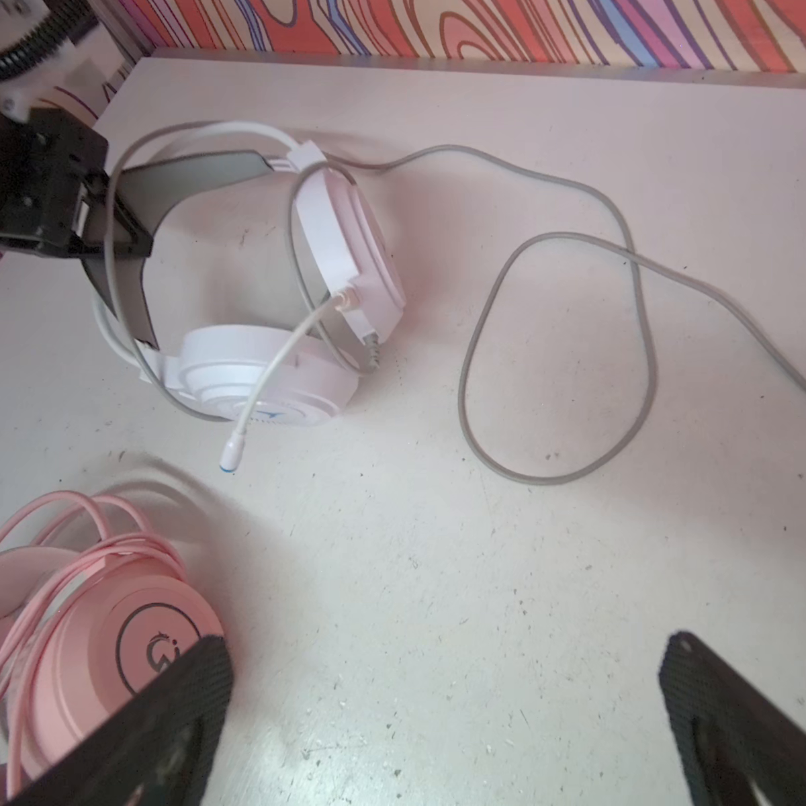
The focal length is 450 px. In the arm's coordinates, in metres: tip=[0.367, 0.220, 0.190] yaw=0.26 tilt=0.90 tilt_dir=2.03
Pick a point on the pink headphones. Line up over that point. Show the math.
Pink headphones: pixel (105, 641)
Going straight down, the gripper lands at: (518, 627)
Gap right in the picture ≈ -0.195 m
Gap up in the picture ≈ -0.004 m
Picture right, in the arm's axes = (cos(yaw), sin(yaw)) = (cos(0.26), sin(0.26)) = (0.966, 0.257)
Picture up, in the arm's axes = (-sin(yaw), cos(yaw)) = (-0.257, 0.966)
Move = gap right × picture right + gap up × picture up = -0.195 × (0.966, 0.257) + (-0.004) × (-0.257, 0.966) = (-0.187, -0.054) m
New position = tip + move = (0.367, 0.220) + (-0.187, -0.054) = (0.180, 0.166) m
Length of the move = √((-0.187)² + (-0.054)²) = 0.195 m
Already lined up (within 0.02 m)? 0.195 ≥ 0.02, so no
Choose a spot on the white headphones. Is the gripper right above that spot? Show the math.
White headphones: pixel (258, 377)
Going straight down, the gripper lands at: (518, 627)
Gap right in the picture ≈ -0.123 m
Gap up in the picture ≈ 0.118 m
Picture right, in the arm's axes = (cos(yaw), sin(yaw)) = (cos(0.26), sin(0.26)) = (0.966, 0.257)
Picture up, in the arm's axes = (-sin(yaw), cos(yaw)) = (-0.257, 0.966)
Move = gap right × picture right + gap up × picture up = -0.123 × (0.966, 0.257) + 0.118 × (-0.257, 0.966) = (-0.149, 0.082) m
New position = tip + move = (0.367, 0.220) + (-0.149, 0.082) = (0.218, 0.302) m
Length of the move = √((-0.149)² + 0.082²) = 0.170 m
Lined up (within 0.02 m)? 0.170 ≥ 0.02, so no
